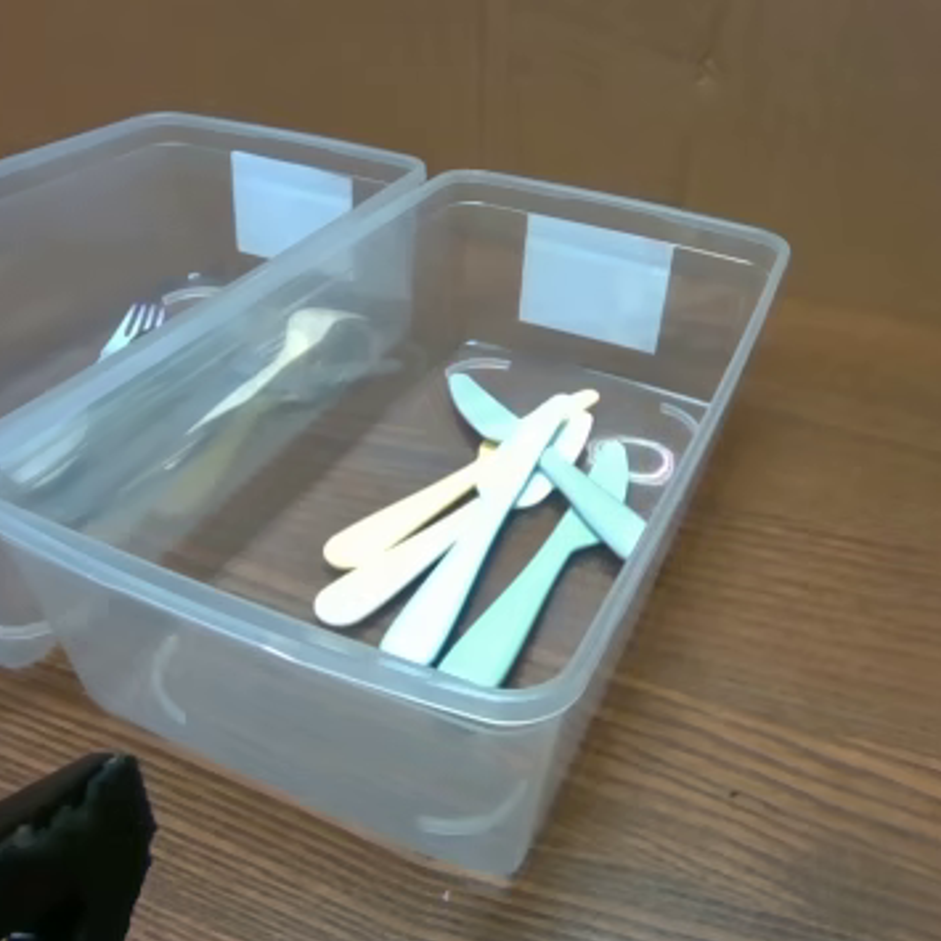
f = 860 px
farther from viewpoint the knife container at 369,674 vs the white label at 589,279 = white label
width of the white label at 589,279 (centimetres) = 8.1
